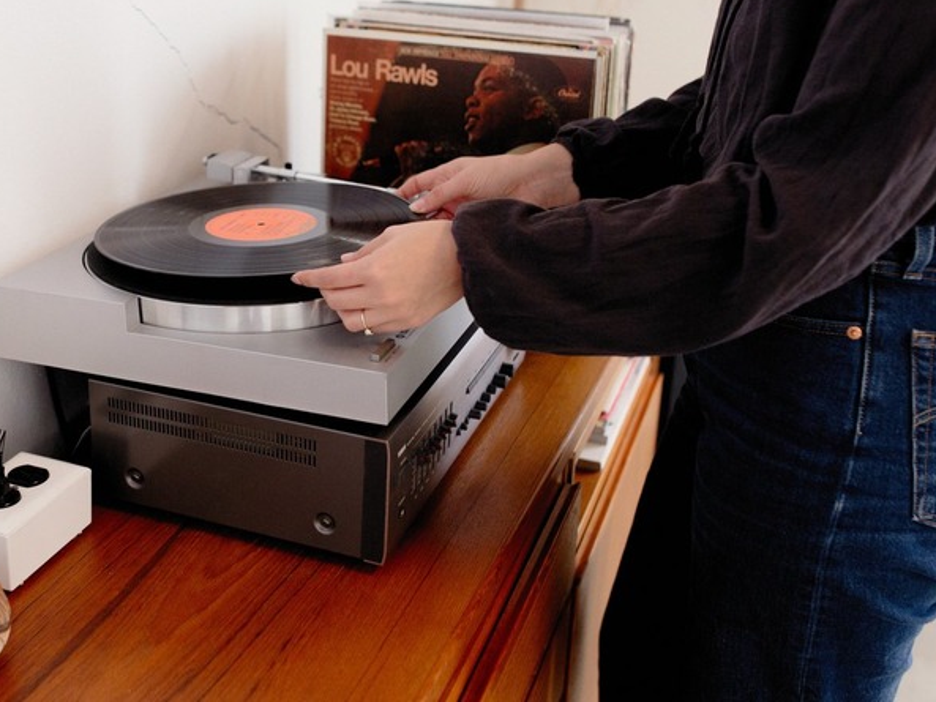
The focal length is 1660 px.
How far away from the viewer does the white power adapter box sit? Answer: Around 4.1 feet
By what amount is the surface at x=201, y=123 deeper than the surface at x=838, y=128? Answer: Around 2.0 feet
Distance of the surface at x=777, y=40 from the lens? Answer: Around 3.8 feet
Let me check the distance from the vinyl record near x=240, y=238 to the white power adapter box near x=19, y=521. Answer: Around 1.0 feet
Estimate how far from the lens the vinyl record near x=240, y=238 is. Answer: Around 4.5 feet
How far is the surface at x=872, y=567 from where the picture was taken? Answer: Around 4.1 feet
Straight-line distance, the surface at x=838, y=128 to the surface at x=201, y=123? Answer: Around 2.5 feet
